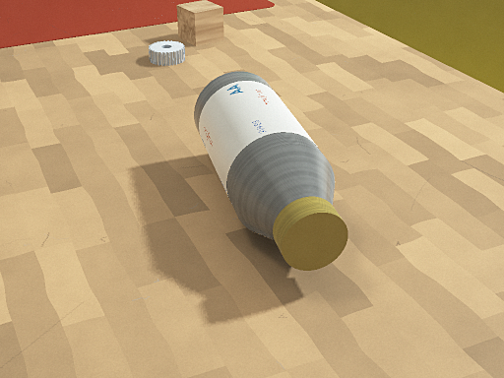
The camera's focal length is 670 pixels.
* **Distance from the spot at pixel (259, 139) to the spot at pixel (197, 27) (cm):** 27.9
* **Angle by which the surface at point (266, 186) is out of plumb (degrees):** 40
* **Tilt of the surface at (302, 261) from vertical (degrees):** 0
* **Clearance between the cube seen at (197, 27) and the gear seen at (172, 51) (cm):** 2.4
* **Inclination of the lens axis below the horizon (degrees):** 31
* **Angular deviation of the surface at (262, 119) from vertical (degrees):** 83
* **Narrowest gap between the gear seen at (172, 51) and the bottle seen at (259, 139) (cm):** 15.3
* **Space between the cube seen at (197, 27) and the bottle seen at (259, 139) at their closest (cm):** 19.2
